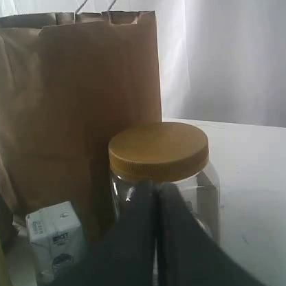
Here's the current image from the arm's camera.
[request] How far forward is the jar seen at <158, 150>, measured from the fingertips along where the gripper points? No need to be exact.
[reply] 0.17 metres
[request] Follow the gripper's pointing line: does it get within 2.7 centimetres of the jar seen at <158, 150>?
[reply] No
